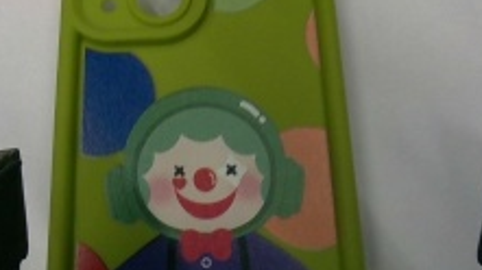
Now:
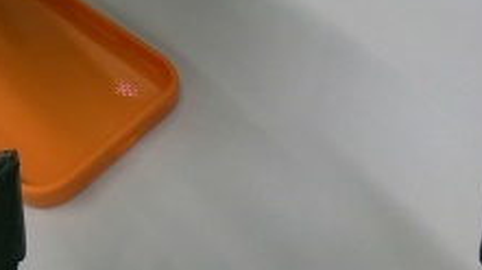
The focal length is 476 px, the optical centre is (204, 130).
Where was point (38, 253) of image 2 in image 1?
[1, 18]
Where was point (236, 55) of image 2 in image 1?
out of view
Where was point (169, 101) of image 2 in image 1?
out of view
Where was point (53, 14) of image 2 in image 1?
out of view
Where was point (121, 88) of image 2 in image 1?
out of view
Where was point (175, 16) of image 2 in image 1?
out of view
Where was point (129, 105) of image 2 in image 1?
out of view
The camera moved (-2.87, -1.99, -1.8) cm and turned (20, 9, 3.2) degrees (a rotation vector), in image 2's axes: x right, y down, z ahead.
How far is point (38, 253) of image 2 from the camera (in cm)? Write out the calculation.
Match in image 1: (1, 18)
Lens distortion: small
Without the rotation = (1, 18) rotated by (-20, -9, -3.2) degrees = (-92, 199)
Disparity in x = -92 - 38 = -130 px
Pixels from centre = -92 - 204 = -296 px
Depth = (focal length * move right - pixels from centre * move ahead) / disparity = (476 * (-2.87) - (-296) * (-1.8)) / (-130) = (-1366.12 - 532.8) / (-130) = -1898.92 / (-130) = 14.6 cm
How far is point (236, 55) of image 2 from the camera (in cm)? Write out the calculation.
Match in image 1: out of view, so can't triangulate
Depth ≈ 20.2 cm
